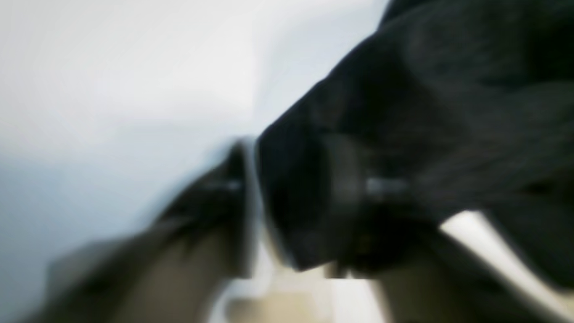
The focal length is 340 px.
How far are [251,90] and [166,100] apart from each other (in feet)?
0.100

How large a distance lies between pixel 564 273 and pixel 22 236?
0.204m

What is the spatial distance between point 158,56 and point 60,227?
68 mm

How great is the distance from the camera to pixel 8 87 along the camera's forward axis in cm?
11.9

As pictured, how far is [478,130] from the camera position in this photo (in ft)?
0.418

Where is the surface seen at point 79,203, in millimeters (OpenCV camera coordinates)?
(-70, 14, 115)

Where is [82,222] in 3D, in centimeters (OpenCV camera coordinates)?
(-6.9, 2.1, 11.4)

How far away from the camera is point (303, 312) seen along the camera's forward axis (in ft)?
0.397

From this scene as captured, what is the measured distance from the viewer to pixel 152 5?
12.6cm

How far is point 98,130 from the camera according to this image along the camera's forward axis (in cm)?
12.0

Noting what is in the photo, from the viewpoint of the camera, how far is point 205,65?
12.5 cm

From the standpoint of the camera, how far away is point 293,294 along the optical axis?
12.1 cm

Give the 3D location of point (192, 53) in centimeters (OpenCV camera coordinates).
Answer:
(-3.4, -3.9, 12.5)

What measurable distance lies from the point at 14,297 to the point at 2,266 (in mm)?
11

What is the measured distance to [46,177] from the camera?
116mm

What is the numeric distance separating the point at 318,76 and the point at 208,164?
52 millimetres

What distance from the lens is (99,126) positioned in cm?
12.0

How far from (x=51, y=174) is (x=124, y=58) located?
0.155 feet
